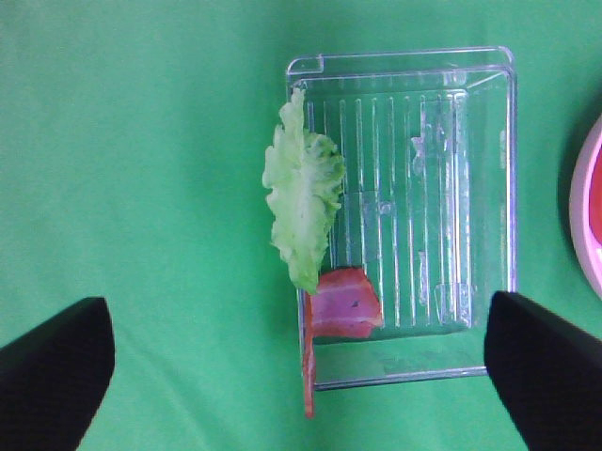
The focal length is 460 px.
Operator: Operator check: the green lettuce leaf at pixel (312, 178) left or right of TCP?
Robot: Right
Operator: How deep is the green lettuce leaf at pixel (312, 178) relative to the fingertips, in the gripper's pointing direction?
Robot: 193 millimeters
